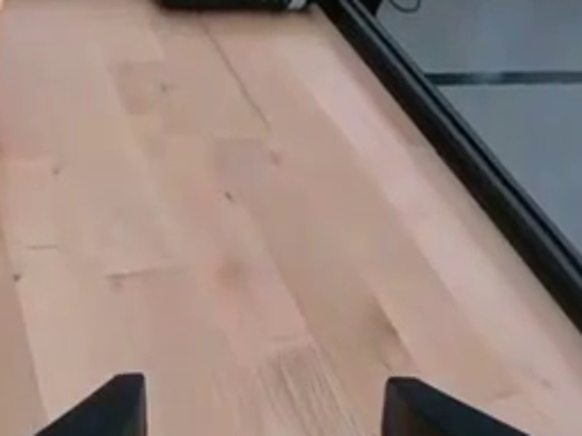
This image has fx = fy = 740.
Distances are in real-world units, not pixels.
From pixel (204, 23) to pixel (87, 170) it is 207mm.
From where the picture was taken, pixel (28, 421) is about 297mm away.
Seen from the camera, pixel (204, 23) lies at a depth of 582mm.
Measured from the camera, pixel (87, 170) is 423mm away.
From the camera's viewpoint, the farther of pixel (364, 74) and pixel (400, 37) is pixel (400, 37).
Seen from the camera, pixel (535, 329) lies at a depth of 424mm.
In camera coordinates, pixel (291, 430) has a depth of 331mm.
